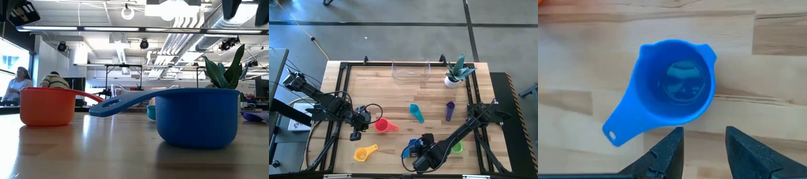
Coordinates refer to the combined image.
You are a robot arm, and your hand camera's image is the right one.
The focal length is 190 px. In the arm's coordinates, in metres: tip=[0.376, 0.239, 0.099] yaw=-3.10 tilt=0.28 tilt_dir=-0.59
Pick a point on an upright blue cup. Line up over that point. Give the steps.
Upright blue cup: at (674, 86)
Where the gripper would land: (719, 101)
Error right in the image ≈ -0.051 m
Error up in the image ≈ 0.014 m
Image right, in the arm's axes = (cos(yaw), sin(yaw)) = (cos(-3.10), sin(-3.10)) = (-0.999, -0.042)
Image up, in the arm's axes = (-sin(yaw), cos(yaw)) = (0.042, -0.999)
Move = error right × image right + error up × image up = -0.051 × (-0.999, -0.042) + 0.014 × (0.042, -0.999) = (0.052, -0.012) m
Target = tip + move = (0.376, 0.239) + (0.052, -0.012) = (0.428, 0.227) m
Length of the move = √(0.052² + (-0.012)²) = 0.053 m
Lined up already (within 0.02 m)? 0.053 ≥ 0.02, so no
